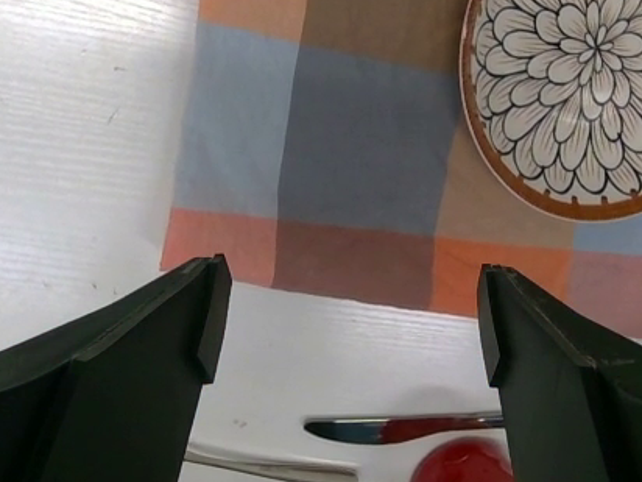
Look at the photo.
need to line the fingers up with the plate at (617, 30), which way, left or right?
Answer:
right
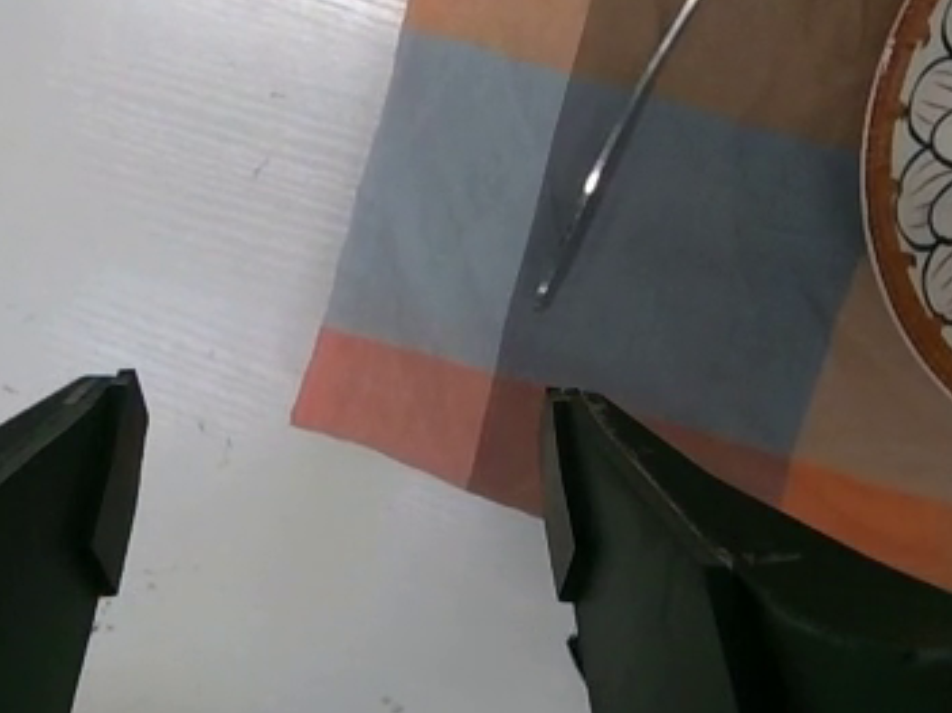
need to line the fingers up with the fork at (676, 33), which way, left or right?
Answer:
right
